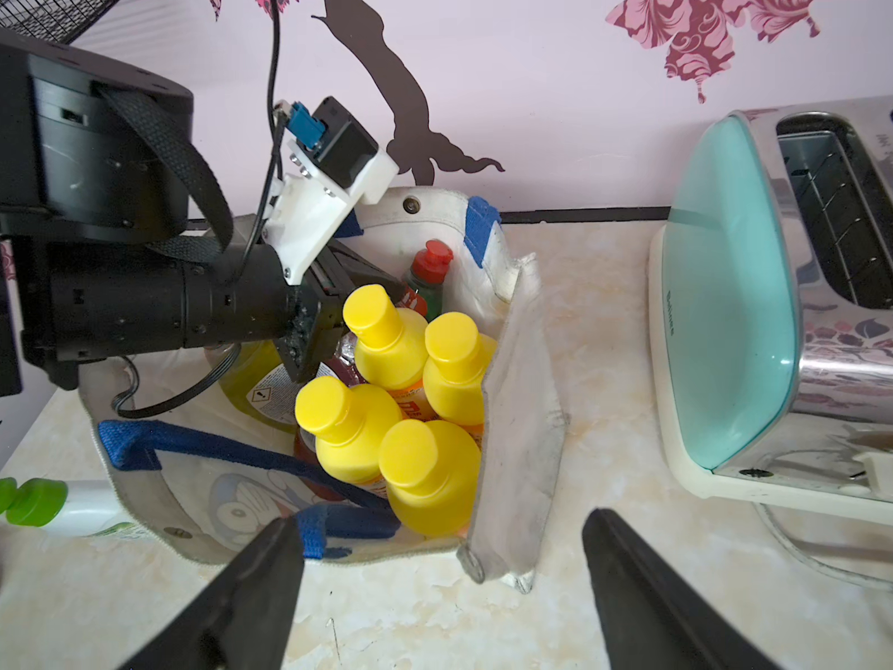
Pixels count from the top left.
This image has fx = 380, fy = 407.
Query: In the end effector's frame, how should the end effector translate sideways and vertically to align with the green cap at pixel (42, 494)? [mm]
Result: To center the green cap at pixel (42, 494) on the tool axis, the gripper moves 301mm to the left and 145mm down.
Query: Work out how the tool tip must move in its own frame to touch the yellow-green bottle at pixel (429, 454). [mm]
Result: The gripper should go 7mm to the left, 34mm down and 60mm forward.
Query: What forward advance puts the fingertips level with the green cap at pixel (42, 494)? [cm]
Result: Approx. 13.2cm.
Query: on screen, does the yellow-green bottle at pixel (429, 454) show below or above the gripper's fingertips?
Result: In the frame, the yellow-green bottle at pixel (429, 454) is above the gripper's fingertips.
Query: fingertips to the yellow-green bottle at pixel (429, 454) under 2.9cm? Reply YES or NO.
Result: NO.
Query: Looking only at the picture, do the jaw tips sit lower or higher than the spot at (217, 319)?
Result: The jaw tips are lower in the picture.
